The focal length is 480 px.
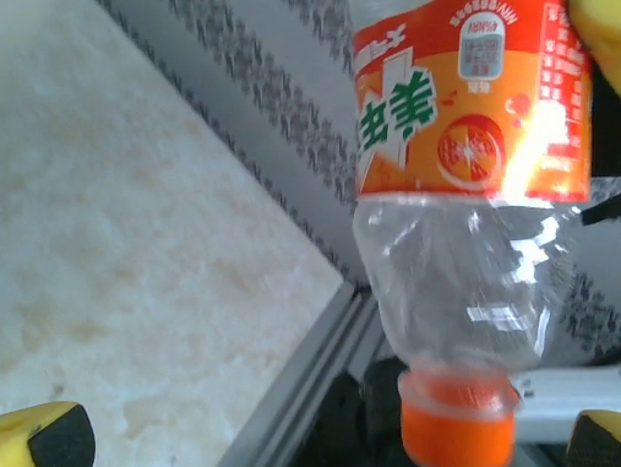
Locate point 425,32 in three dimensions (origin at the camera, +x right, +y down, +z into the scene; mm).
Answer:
(24, -42, 102)

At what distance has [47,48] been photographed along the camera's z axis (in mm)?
543

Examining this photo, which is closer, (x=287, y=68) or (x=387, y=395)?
(x=387, y=395)

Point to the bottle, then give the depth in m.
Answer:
(469, 103), 0.097 m

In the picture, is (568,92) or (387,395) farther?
(387,395)

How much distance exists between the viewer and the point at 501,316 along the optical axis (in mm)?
108

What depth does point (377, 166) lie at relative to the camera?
4.36 inches

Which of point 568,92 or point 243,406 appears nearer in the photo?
point 568,92

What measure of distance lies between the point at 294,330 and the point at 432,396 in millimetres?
435

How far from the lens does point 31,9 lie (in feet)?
1.035

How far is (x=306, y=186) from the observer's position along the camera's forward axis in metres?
0.729

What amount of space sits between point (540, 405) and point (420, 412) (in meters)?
0.309

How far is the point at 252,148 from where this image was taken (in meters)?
0.740

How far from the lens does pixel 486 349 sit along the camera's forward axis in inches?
4.37

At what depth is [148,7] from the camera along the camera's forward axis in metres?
0.719

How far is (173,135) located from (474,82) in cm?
55.3

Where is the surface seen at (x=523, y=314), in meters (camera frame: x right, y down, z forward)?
(0.049, 0.019, 0.109)

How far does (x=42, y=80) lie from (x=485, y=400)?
54.6 centimetres
